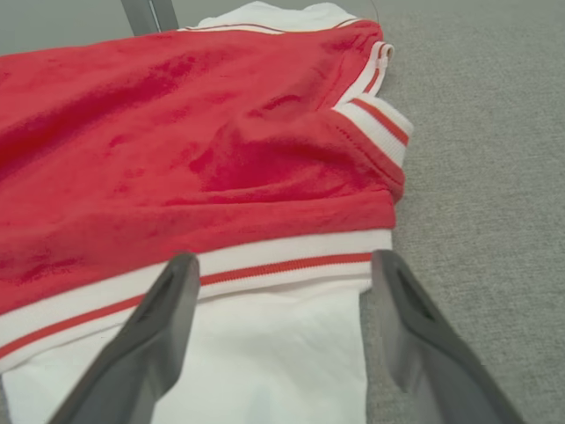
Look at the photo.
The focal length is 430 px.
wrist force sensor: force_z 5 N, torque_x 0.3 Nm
1. Distance of the point at (253, 407) from the lens? Report lengths in meters.
0.141 meters
2. Say which is more distant from the camera: the spot at (470, 258) or the spot at (91, 330).
the spot at (470, 258)
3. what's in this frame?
Two dark gripper fingers in front of a red piece of fabric with white and red striped bands, along with some white fabric, on a grey surface.
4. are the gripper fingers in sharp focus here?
no, they're blurry
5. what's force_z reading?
5 N
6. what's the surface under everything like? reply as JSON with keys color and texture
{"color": "grey", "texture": "speckled"}
